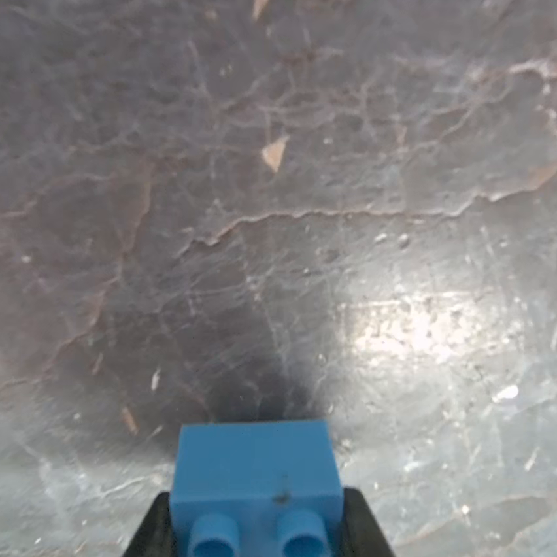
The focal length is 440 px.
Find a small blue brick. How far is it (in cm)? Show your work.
Location: (257, 488)
Opposite edges: (174, 528), (339, 521)
Apparent size = √((339 − 174)² + (528 − 521)²) = 165 px
Real size ≈ 3.2 cm
Depth = focal length × real size / apparent size = 440 × 3.2 / 165 = 8.5 cm
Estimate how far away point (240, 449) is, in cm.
9.2
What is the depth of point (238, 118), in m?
0.082
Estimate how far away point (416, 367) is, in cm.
10.1
